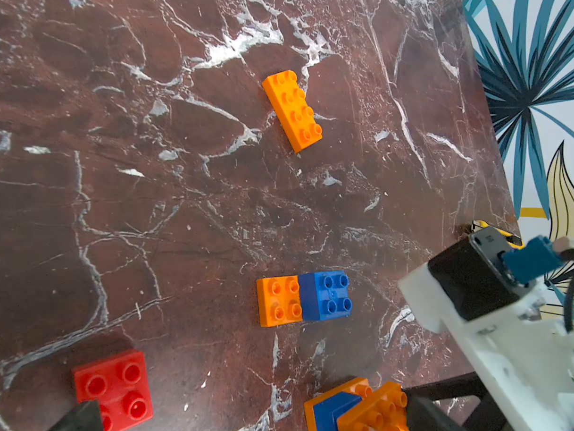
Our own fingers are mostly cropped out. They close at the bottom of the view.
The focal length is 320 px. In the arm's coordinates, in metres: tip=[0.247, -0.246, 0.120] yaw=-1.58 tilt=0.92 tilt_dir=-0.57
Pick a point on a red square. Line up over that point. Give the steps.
Red square: pixel (116, 387)
Spot straight below the gripper: (143, 373)
Offset right in the picture ≈ -0.019 m
Offset up in the picture ≈ -0.003 m
Picture right, in the arm's axes = (cos(yaw), sin(yaw)) = (cos(-1.58), sin(-1.58)) = (-0.009, -1.000)
Picture up, in the arm's axes = (-sin(yaw), cos(yaw)) = (1.000, -0.009)
Move = offset right × picture right + offset up × picture up = -0.019 × (-0.009, -1.000) + (-0.003) × (1.000, -0.009) = (-0.003, 0.019) m
Goal = tip + move = (0.247, -0.246) + (-0.003, 0.019) = (0.244, -0.227) m
Distance to move = √((-0.003)² + 0.019²) = 0.019 m
Lined up before moving (within 0.02 m)? 0.019 < 0.02, so yes
